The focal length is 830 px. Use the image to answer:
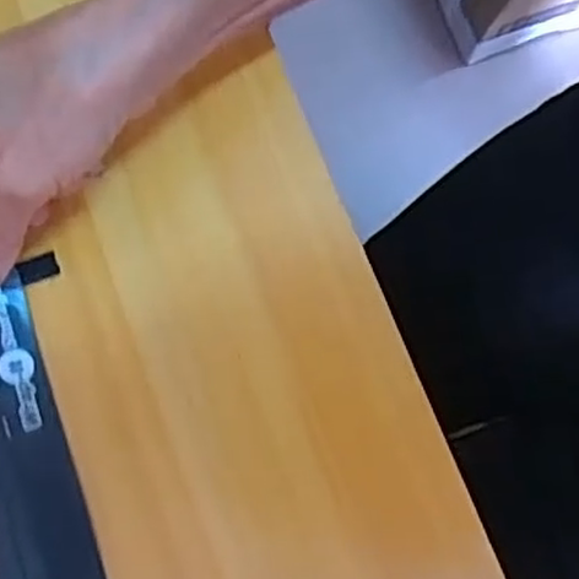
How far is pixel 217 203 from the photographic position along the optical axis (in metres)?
0.33

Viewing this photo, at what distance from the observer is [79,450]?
0.31 meters

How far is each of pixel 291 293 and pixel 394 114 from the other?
0.61m

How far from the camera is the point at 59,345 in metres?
0.31

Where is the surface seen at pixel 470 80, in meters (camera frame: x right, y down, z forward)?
(0.187, -0.222, 0.896)

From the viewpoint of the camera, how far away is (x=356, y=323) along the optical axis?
1.069 feet

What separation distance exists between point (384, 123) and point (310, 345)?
0.61 m

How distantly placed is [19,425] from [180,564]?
79 millimetres

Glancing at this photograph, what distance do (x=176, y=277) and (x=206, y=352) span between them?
0.03 metres

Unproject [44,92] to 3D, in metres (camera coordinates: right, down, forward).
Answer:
(-0.079, -0.063, 0.257)

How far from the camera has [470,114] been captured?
90.3 centimetres

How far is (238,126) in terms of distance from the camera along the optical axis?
0.33 metres

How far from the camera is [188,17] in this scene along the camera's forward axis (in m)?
0.27

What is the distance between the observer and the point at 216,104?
33.1 centimetres

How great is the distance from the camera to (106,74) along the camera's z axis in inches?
10.17

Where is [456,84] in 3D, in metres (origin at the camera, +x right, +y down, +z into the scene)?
(0.173, -0.218, 0.897)
